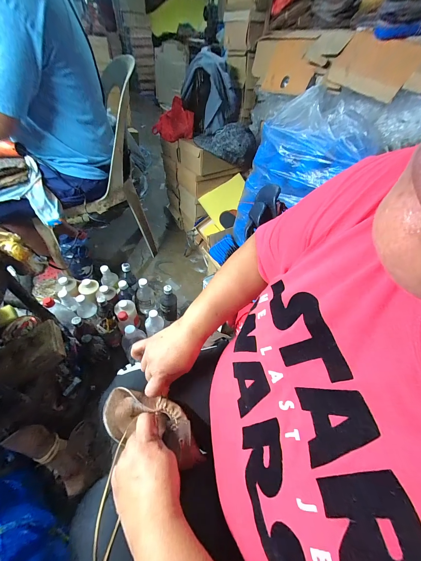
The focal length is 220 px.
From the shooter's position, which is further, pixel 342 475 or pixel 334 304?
pixel 334 304

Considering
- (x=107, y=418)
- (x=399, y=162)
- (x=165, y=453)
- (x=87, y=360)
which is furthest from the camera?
(x=87, y=360)

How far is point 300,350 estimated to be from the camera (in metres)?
0.204

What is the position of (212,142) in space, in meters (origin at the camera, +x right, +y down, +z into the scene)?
(0.007, -0.558, 0.892)

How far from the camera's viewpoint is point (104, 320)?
79.6cm

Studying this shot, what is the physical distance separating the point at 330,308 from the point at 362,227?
0.074 meters

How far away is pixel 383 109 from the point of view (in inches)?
24.60

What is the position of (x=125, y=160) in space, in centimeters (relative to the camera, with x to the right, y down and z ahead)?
(-33.2, -46.8, 85.5)

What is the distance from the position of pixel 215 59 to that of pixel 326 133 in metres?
0.655

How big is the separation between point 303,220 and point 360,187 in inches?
2.56

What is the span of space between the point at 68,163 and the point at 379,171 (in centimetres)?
82.6

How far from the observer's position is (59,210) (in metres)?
0.720

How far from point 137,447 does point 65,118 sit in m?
0.818

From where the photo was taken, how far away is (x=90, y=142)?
2.249 ft

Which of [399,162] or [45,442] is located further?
[45,442]

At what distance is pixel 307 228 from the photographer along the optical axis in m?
0.244

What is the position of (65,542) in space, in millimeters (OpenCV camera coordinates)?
(-303, 547, 459)

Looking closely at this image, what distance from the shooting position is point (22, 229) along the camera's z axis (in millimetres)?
817

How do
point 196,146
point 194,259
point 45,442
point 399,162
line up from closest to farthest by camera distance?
point 399,162, point 45,442, point 196,146, point 194,259

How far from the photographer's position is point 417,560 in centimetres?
10.8

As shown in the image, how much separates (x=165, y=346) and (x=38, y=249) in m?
0.853

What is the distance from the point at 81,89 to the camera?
23.55 inches

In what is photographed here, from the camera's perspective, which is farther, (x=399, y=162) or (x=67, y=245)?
(x=67, y=245)
